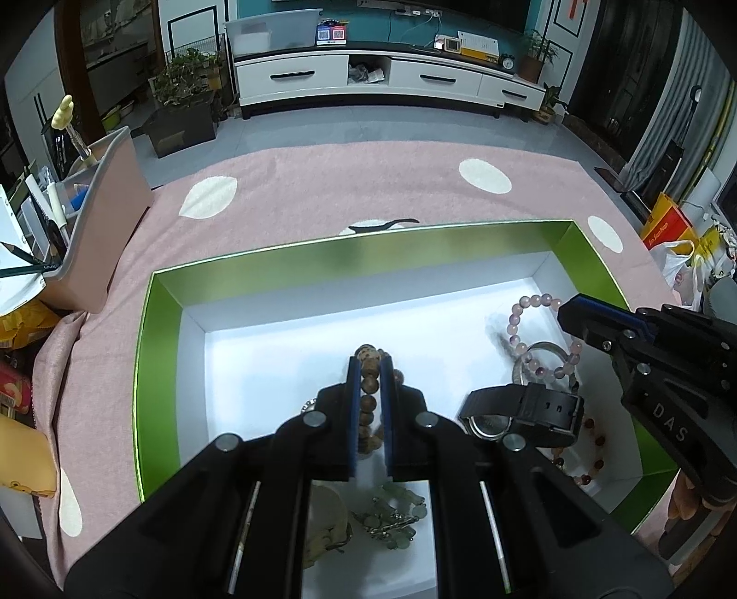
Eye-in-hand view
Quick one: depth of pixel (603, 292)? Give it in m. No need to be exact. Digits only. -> 0.15
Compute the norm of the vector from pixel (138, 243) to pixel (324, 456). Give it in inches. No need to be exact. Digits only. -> 11
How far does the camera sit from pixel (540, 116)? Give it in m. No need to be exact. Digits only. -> 1.65
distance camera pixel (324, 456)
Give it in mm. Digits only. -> 68
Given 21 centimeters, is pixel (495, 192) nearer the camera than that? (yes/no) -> no
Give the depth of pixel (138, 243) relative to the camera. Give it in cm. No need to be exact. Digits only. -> 22
